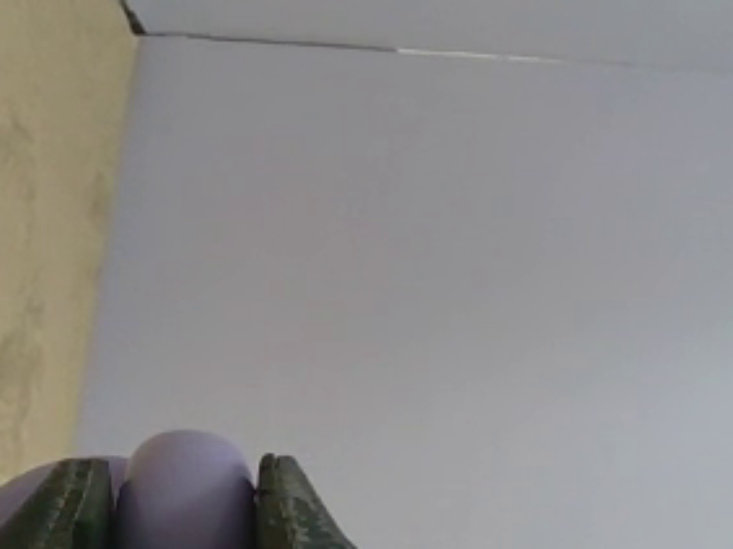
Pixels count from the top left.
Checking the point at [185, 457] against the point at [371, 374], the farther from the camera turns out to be the point at [371, 374].
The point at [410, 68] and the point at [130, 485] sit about 77.1 centimeters from each other.
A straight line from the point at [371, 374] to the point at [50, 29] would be 35.6 centimeters long.
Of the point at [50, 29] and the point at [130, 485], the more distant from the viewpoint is the point at [50, 29].
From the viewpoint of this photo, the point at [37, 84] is 61.2 centimeters away.
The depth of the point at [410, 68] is 87.4 centimeters.
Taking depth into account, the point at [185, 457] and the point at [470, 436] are 67.0 centimeters apart.
